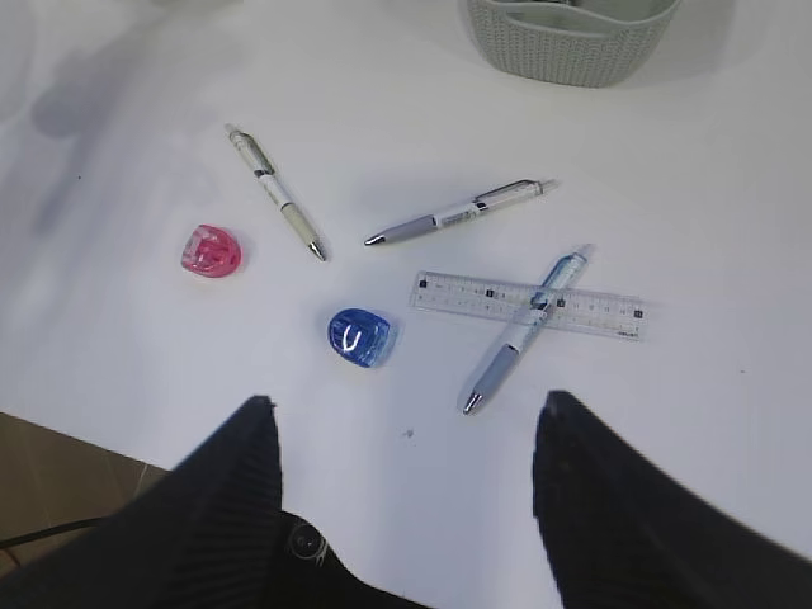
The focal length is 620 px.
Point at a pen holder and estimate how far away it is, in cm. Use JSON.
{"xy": [581, 43], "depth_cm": 42.5}
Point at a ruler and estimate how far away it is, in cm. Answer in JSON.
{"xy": [615, 316], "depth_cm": 42.7}
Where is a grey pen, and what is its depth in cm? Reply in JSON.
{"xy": [244, 142], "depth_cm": 50.5}
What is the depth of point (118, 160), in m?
0.528
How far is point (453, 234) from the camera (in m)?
0.466
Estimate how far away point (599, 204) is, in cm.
45.8
